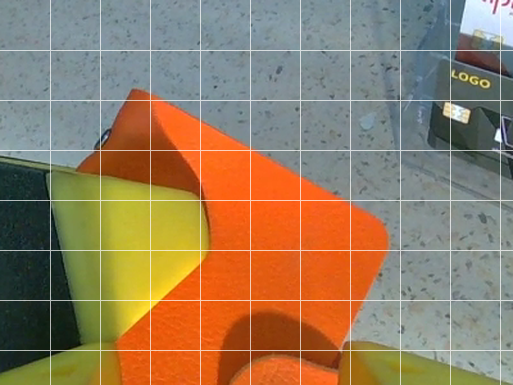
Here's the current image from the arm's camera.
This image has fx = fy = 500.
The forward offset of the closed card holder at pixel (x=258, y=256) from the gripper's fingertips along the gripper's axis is 2.8 cm.
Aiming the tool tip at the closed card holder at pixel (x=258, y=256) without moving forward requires 0.7 cm to the right and 0.6 cm up.
